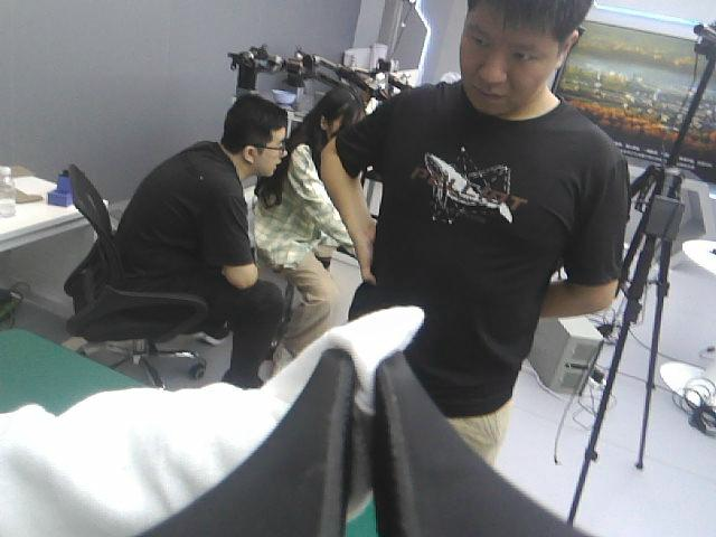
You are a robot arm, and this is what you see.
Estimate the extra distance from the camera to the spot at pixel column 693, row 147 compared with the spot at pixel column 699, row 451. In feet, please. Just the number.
6.3
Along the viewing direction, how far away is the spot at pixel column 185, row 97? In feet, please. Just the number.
11.6
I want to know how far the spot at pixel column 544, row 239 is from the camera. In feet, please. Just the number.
2.9
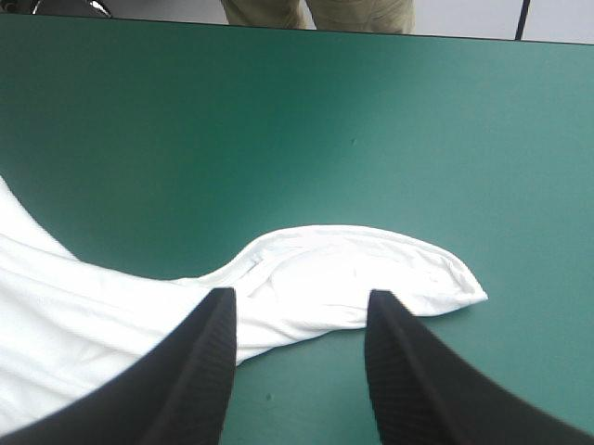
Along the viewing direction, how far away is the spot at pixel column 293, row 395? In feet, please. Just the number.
1.2
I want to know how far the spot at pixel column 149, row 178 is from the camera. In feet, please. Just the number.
1.6
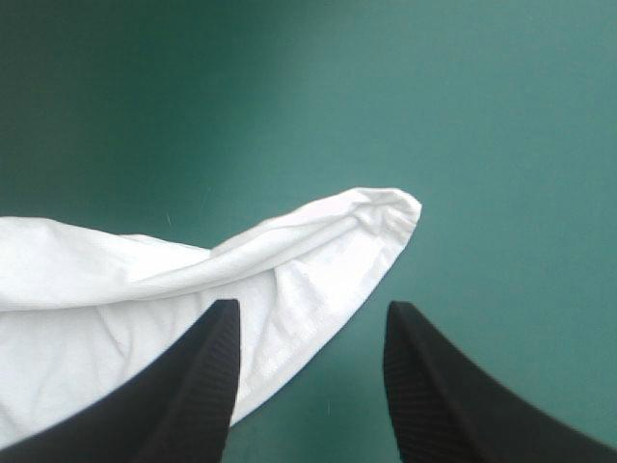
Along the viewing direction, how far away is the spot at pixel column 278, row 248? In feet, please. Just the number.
1.0
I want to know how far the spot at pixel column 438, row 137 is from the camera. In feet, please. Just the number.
1.2
